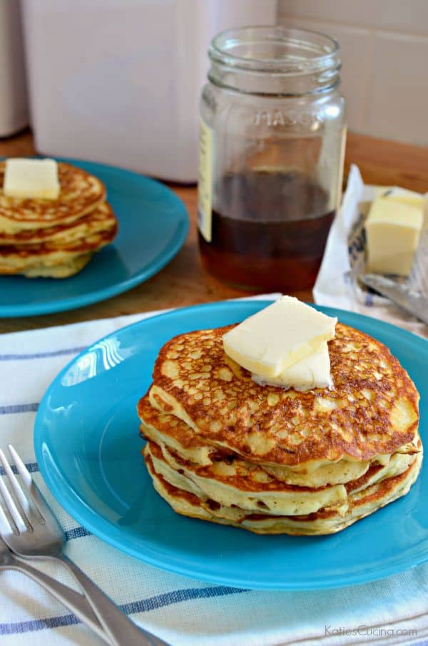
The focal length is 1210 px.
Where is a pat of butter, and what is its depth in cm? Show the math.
Pixel: (278, 337)
Edges: (228, 354), (335, 319)
Span in the image = sqrt((335 - 228)^2 + (354 - 319)^2) = 113 px
True span ≈ 4.5 cm
Depth = focal length * true span / span in the image = 1210 * 4.5 / 113 = 48.2 cm
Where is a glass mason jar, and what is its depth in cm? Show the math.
Pixel: (269, 157)
Edges: (260, 287), (277, 26)
Span in the image = sqrt((277 - 260)^2 + (287 - 26)^2) = 262 px
True span ≈ 14.3 cm
Depth = focal length * true span / span in the image = 1210 * 14.3 / 262 = 66.0 cm
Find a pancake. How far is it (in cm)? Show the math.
Pixel: (280, 436)
Edges: (141, 432), (419, 443)
Span in the image = sqrt((419 - 141)^2 + (443 - 432)^2) = 278 px
True span ≈ 10.8 cm
Depth = focal length * true span / span in the image = 1210 * 10.8 / 278 = 47.0 cm
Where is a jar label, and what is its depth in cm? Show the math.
Pixel: (205, 180)
Edges: (205, 123), (206, 240)
Span in the image = sqrt((206 - 205)^2 + (240 - 123)^2) = 117 px
True span ≈ 6.5 cm
Depth = focal length * true span / span in the image = 1210 * 6.5 / 117 = 67.2 cm
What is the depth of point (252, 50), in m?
0.682
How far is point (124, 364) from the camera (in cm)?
56.4
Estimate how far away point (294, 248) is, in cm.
65.8
